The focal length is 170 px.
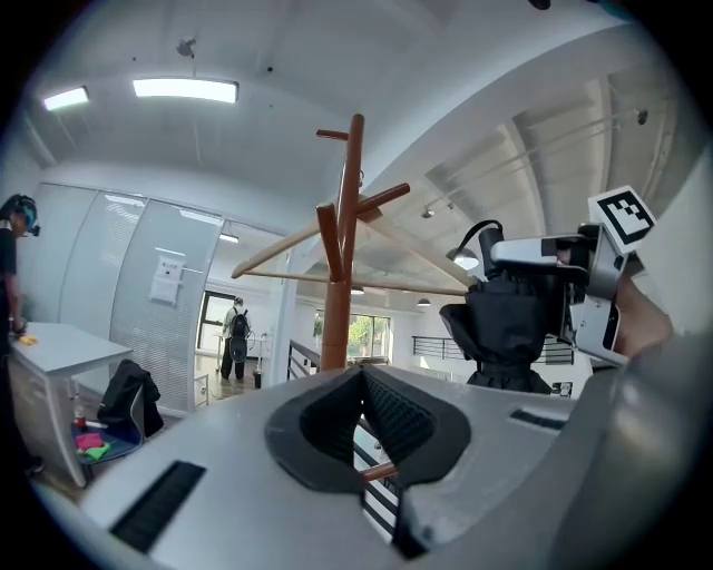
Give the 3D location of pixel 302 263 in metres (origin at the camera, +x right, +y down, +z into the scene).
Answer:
(-0.817, -0.309, 2.416)

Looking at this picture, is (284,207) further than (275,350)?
Yes

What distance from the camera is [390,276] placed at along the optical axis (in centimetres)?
561.1

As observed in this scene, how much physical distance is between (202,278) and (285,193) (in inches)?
63.78

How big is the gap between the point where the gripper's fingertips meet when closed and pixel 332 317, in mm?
92

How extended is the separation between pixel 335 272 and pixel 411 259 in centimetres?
499.0

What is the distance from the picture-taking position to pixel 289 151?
200.8 centimetres

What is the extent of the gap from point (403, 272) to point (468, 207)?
2960 millimetres

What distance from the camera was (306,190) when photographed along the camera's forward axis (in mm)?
2399

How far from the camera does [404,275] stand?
5651mm

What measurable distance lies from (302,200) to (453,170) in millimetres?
2557

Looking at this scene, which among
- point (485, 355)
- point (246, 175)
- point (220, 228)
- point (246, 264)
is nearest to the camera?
point (485, 355)

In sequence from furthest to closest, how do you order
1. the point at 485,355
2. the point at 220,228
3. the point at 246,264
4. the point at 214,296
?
1. the point at 214,296
2. the point at 220,228
3. the point at 246,264
4. the point at 485,355

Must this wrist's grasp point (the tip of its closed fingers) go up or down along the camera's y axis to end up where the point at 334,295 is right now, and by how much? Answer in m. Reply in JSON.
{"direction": "up", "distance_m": 0.040}

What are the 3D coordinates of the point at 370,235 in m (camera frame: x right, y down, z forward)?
(0.299, -1.137, 3.825)

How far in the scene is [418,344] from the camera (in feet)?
21.08

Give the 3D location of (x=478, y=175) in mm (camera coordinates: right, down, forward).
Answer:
(2066, -1865, 2214)

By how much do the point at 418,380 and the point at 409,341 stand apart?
23.640 feet

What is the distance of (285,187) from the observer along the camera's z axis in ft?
7.26

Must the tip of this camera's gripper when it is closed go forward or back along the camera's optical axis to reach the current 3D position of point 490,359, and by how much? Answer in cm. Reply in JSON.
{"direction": "forward", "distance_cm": 3.4}

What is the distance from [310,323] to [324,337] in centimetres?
505.8

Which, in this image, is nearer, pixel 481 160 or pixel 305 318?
pixel 481 160

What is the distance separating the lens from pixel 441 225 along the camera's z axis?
11.453ft

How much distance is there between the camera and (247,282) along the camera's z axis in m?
3.95

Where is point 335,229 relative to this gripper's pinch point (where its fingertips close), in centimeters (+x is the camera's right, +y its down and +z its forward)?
(-2.9, -10.6, 4.6)

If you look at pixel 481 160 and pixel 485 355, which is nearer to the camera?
pixel 485 355

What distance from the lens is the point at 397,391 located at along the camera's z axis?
0.07m
